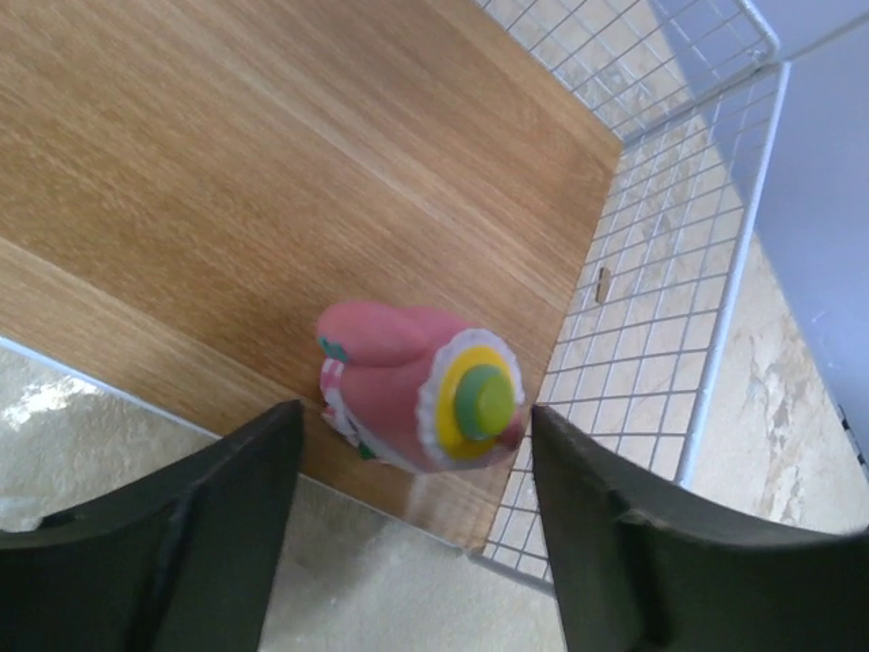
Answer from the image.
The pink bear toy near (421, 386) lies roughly 4.0 centimetres from the fingertips.
